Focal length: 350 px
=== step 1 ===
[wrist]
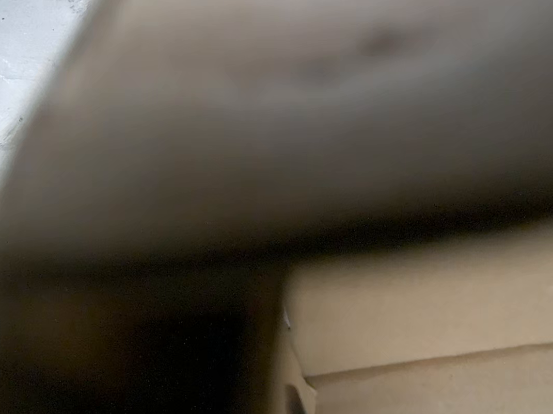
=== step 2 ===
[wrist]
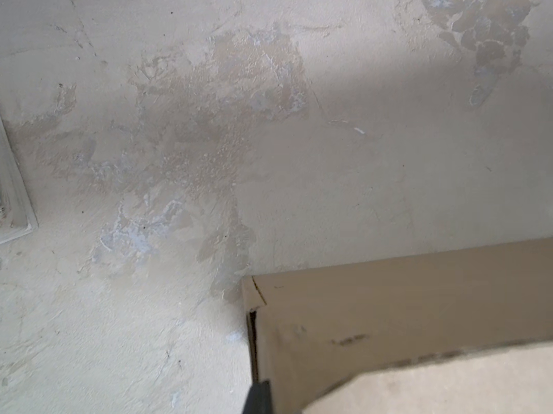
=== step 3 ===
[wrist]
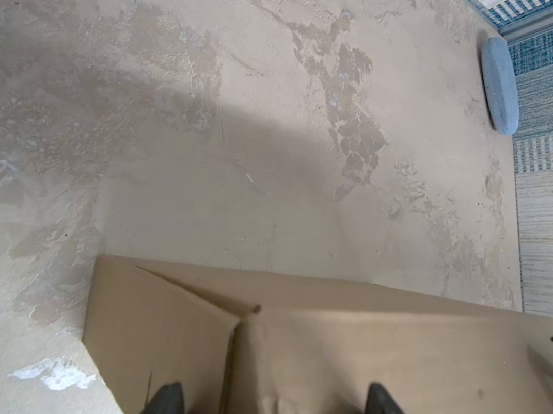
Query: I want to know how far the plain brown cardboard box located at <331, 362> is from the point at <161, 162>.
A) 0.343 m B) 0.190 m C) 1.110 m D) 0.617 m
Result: B) 0.190 m
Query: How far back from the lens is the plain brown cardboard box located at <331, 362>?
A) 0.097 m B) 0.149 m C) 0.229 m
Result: A) 0.097 m
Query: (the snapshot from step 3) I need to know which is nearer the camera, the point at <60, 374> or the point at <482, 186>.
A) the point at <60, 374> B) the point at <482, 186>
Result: A) the point at <60, 374>
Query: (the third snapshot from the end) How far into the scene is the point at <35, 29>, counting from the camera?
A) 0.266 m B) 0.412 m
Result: A) 0.266 m
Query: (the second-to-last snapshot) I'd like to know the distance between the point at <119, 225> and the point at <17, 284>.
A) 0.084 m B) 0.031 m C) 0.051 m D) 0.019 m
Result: A) 0.084 m
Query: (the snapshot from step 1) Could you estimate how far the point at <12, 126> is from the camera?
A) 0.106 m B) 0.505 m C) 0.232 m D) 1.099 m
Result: C) 0.232 m
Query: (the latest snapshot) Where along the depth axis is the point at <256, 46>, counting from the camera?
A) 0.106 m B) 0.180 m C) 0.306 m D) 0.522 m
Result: C) 0.306 m
